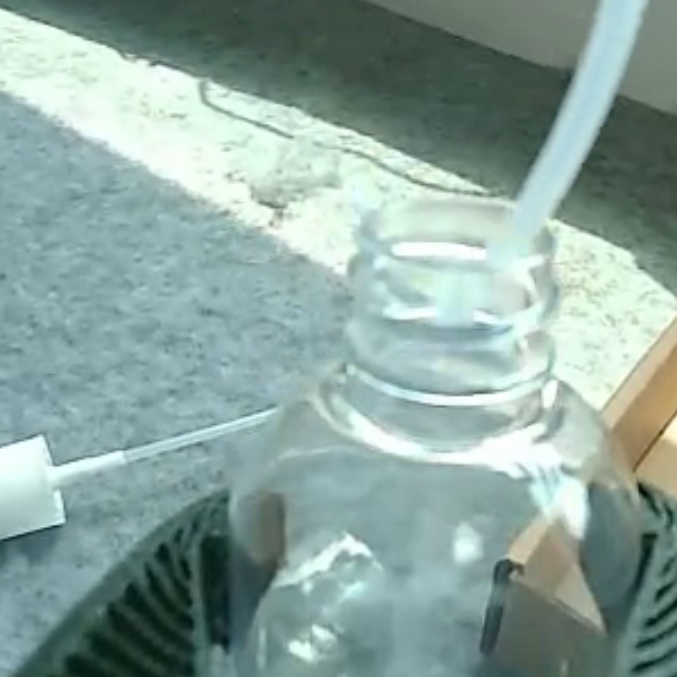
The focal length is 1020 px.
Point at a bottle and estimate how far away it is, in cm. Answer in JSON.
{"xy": [440, 449], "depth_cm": 10.4}
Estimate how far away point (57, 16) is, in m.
0.480
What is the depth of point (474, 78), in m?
0.475
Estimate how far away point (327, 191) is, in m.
0.389
